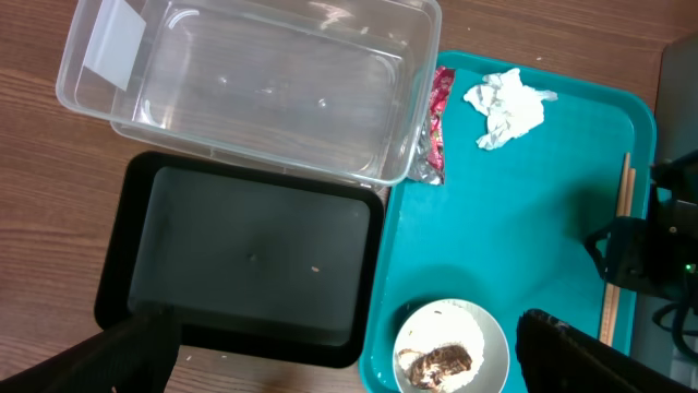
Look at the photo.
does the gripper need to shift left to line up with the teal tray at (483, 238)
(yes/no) No.
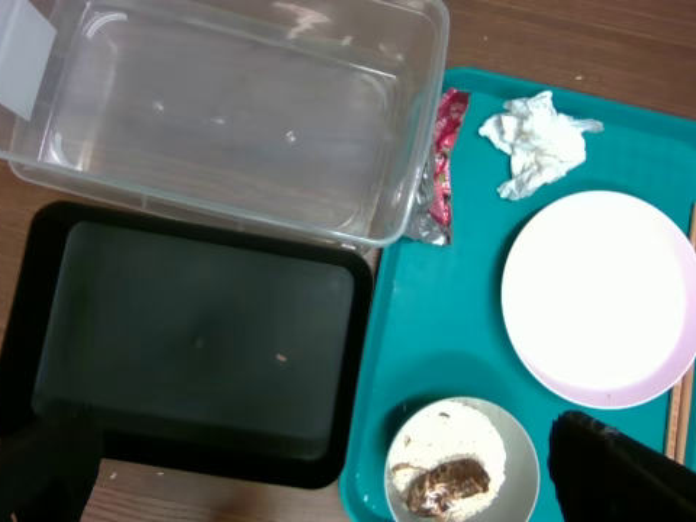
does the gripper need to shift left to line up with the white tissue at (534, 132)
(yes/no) No.
